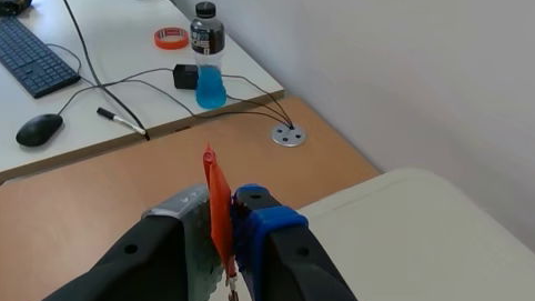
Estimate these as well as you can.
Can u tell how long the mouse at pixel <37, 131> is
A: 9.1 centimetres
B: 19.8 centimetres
A

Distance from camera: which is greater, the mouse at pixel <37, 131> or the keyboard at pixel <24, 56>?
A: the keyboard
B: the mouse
A

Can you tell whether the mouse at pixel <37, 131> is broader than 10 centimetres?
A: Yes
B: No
B

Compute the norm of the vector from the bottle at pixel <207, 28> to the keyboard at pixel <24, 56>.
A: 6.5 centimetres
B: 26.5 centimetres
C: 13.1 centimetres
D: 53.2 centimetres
D

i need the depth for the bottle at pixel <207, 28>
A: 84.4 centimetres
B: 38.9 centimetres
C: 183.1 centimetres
A

